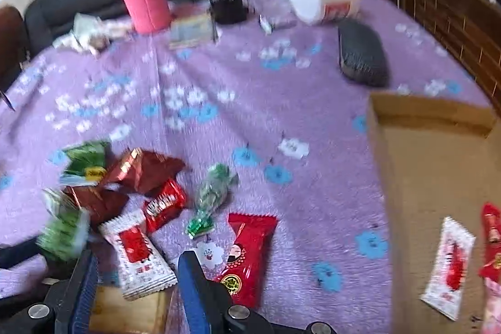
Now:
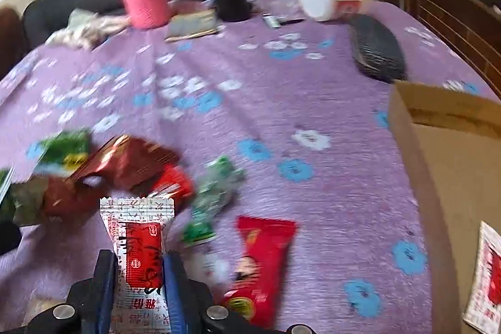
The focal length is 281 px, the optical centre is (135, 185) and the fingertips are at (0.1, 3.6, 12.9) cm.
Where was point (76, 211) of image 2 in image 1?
[105, 215]
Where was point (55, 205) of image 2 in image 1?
[87, 209]
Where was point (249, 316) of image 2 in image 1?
[237, 289]
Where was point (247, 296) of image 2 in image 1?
[236, 273]
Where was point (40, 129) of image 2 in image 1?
[61, 138]
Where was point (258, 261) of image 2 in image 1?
[245, 247]
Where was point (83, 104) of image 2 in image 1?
[97, 114]
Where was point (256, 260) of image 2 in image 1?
[244, 246]
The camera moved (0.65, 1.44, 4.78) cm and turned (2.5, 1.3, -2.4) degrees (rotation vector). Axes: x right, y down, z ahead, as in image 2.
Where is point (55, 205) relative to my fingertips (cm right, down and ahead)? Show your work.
Same point in image 1: (87, 209)
Lens distortion: small
Corrected for the turn = (87, 209) rotated by (-2.5, -1.3, 2.4) degrees = (79, 219)
Disparity in x = 79 - 55 = 24 px
Pixels from centre = 79 - 135 = -56 px
Depth = (focal length * move right - pixels from centre * move ahead) / disparity = (281 * 0.65 - (-56) * 4.78) / 24 = (182.65 - (-267.68)) / 24 = 450.33 / 24 = 18.8 cm
Right of the camera ≈ -5.5 cm
Down from the camera ≈ 1.4 cm
Offset = (right, down, depth) - fingertips = (-5.5, 1.4, 18.8) - (0.1, 3.6, 12.9) = (-5.6, -2.2, 5.9) cm
If I closed now, would that point be between the fingertips? no
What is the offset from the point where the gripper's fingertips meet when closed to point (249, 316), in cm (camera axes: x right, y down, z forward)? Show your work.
Same point in image 1: (237, 289)
Lens distortion: too large to triangulate
Depth by eye ≈ 11.3 cm
Right of the camera ≈ 5.3 cm
Down from the camera ≈ 6.2 cm
Offset = (right, down, depth) - fingertips = (5.3, 6.2, 11.3) - (0.1, 3.6, 12.9) = (5.2, 2.6, -1.6) cm
If I closed now, would that point be between the fingertips? no
